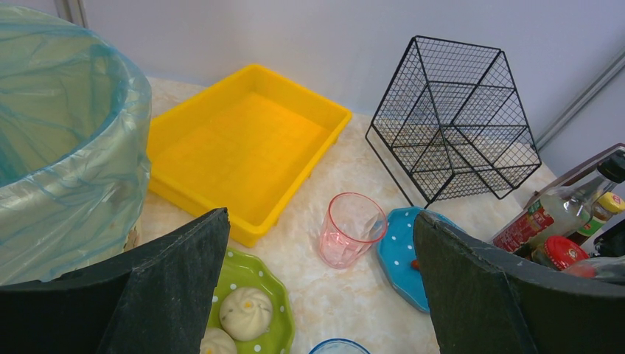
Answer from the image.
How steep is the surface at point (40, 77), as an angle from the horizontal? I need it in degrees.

83

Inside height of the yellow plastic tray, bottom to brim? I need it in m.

0.061

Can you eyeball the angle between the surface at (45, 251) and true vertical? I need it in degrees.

3

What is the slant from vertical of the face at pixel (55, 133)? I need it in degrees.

13

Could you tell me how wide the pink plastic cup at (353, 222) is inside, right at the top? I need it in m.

0.075

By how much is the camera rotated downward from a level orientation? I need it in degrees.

43

